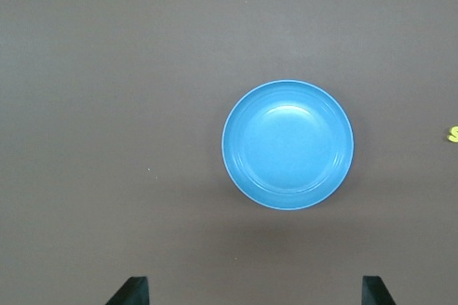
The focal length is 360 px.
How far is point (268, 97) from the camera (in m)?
0.551
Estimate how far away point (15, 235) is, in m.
0.600
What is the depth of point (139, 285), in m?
0.141
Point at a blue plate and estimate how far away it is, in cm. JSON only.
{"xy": [288, 145], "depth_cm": 56.3}
